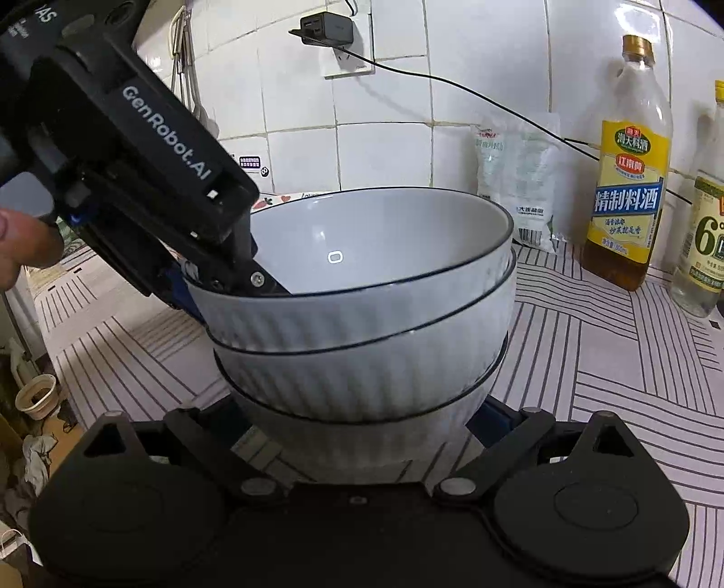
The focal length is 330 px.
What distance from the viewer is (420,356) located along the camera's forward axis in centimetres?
6.8

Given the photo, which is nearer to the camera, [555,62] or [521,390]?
[521,390]

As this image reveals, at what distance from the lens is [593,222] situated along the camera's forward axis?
0.27 metres

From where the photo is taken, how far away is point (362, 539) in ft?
0.15

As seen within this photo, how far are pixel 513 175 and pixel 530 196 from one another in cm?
2.7

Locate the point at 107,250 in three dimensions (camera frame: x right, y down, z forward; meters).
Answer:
(-0.117, -0.030, 0.124)

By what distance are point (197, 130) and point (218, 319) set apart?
47 millimetres

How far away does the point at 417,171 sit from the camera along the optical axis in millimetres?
413

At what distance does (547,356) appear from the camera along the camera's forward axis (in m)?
0.19

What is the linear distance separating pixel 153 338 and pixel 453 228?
236 mm

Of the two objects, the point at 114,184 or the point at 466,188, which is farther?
the point at 466,188

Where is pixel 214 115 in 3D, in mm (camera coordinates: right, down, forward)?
(-289, -400, 546)

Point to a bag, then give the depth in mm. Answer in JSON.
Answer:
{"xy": [516, 180], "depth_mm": 301}

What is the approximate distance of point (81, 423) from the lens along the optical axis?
0.529 feet

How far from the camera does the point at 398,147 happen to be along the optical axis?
409mm

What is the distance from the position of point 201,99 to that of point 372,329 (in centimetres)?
73.4

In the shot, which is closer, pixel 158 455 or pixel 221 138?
pixel 158 455

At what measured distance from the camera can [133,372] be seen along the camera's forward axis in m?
0.20
